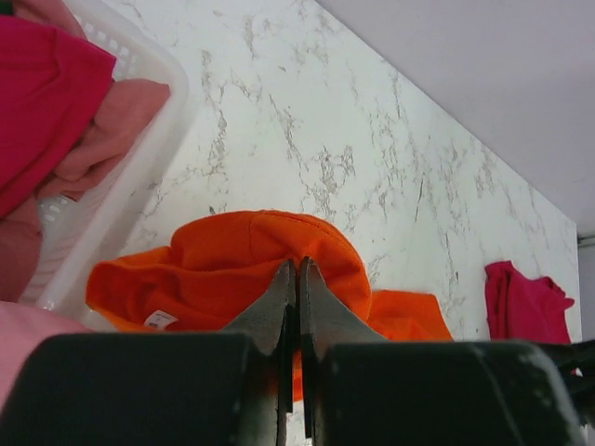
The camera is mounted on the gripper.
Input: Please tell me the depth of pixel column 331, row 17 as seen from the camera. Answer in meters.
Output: 0.609 m
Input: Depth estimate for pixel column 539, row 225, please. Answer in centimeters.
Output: 79.5 cm
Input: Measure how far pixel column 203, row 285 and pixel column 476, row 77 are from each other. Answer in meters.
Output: 0.650 m
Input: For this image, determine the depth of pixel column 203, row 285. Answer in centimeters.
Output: 17.1 cm
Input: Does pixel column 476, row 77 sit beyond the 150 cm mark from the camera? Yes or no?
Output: No
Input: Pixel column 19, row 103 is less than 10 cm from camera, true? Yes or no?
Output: No
